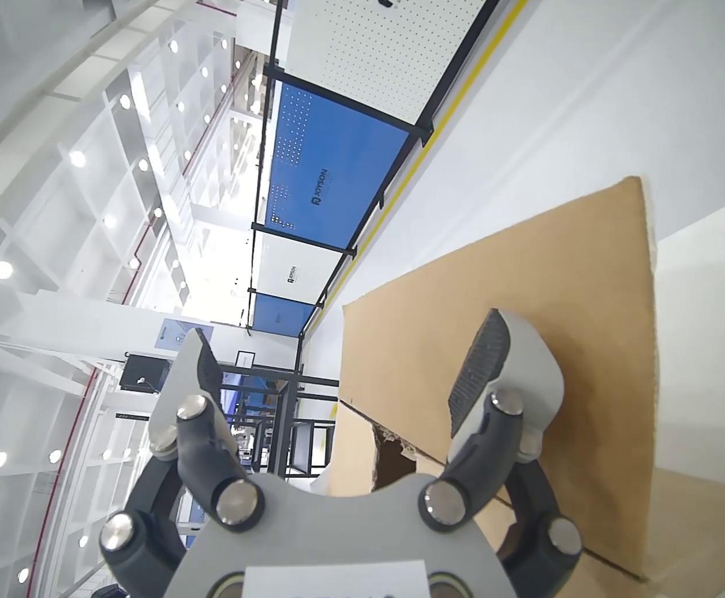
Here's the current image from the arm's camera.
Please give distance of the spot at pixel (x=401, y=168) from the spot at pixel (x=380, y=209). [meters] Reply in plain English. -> A straight line from the spot at pixel (x=401, y=168) to the spot at pixel (x=380, y=209) would be 0.4m long.
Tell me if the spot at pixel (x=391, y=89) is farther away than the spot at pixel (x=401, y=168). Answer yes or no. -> no
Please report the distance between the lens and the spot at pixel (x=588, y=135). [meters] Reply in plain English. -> The distance between the camera and the spot at pixel (x=588, y=135) comes out to 0.9m.
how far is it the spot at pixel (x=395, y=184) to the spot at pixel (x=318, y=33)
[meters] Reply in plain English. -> As the crow flies, the spot at pixel (x=395, y=184) to the spot at pixel (x=318, y=33) is 1.3m.
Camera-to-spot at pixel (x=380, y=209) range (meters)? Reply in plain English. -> The spot at pixel (x=380, y=209) has a depth from the camera of 2.8m.
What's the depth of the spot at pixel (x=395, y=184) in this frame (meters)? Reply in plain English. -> As far as I can tell, the spot at pixel (x=395, y=184) is 2.6m from the camera.
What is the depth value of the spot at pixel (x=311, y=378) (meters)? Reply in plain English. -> Seen from the camera, the spot at pixel (x=311, y=378) lies at a depth of 1.0m.
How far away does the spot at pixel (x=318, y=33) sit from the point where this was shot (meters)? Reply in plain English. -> The spot at pixel (x=318, y=33) appears at a camera distance of 1.6m.
